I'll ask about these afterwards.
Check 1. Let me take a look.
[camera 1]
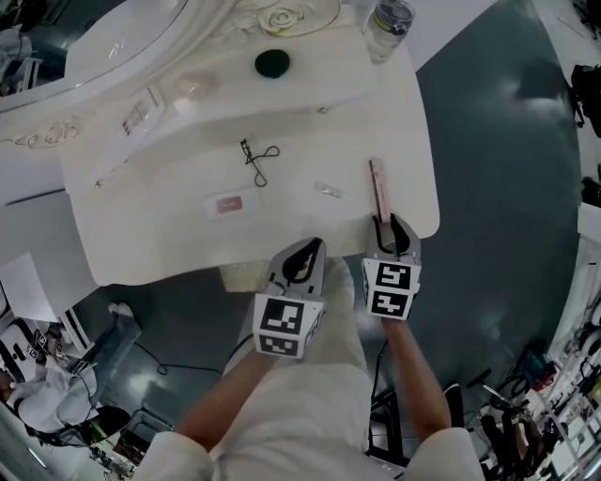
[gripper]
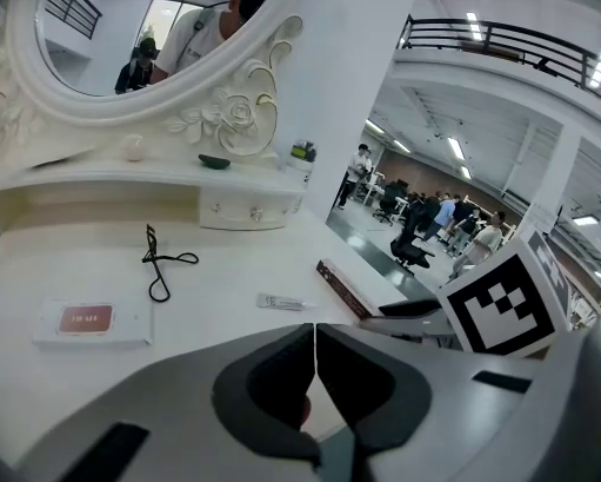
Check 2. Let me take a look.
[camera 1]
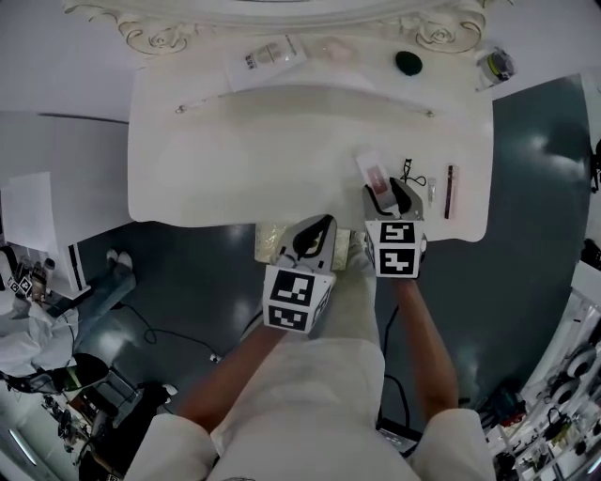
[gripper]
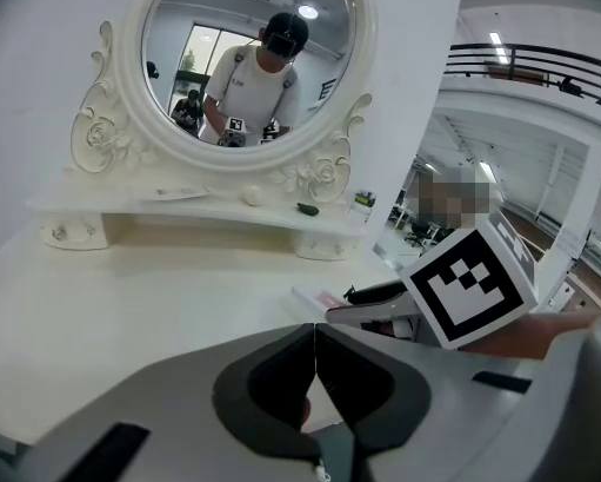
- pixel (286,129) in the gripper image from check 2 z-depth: 0.36 metres
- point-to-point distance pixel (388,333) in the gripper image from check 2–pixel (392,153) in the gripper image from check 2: 0.57 metres
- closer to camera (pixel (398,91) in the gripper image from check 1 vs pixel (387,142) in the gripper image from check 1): pixel (398,91) in the gripper image from check 1
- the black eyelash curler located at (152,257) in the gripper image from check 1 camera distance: 0.18 metres
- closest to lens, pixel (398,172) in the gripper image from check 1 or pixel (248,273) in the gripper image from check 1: pixel (248,273) in the gripper image from check 1
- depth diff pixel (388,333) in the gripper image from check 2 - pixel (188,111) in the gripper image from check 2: -0.14 metres
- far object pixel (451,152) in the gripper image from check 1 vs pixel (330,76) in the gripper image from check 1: pixel (451,152) in the gripper image from check 1
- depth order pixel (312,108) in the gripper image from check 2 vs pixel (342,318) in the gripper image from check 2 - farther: pixel (312,108) in the gripper image from check 2
